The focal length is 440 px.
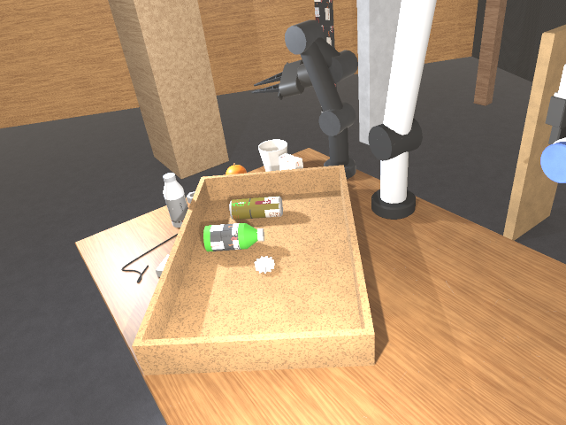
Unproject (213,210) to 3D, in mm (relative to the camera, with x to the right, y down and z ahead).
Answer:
(-193, -6, 1211)

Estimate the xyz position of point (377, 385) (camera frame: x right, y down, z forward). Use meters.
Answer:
(0.151, 0.277, 0.699)

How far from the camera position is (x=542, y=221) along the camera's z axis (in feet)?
6.834

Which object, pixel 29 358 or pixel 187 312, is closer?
pixel 187 312

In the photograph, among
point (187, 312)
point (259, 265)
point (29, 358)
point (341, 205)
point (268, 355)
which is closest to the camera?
point (268, 355)

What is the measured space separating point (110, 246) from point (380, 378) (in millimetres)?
753

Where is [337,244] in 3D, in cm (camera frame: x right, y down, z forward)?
(12.7, 7.5, 101.6)

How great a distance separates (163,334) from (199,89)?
2158 mm

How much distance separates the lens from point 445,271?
35.61 inches

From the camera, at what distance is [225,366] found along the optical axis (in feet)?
2.447

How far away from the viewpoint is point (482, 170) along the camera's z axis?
8.384ft

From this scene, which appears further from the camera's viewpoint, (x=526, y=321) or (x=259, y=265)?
(x=259, y=265)

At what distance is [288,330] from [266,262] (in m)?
0.195

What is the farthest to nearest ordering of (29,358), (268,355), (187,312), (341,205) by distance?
(29,358), (341,205), (187,312), (268,355)

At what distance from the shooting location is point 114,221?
2531 millimetres

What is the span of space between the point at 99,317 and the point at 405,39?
1.646m

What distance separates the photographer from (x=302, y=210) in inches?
45.67

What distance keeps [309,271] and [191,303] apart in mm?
257

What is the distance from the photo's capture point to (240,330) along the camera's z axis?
2.709 feet

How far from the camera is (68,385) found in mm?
1585

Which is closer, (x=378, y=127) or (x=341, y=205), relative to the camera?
(x=378, y=127)

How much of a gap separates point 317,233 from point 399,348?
0.379 meters

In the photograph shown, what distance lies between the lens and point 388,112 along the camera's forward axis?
0.958m
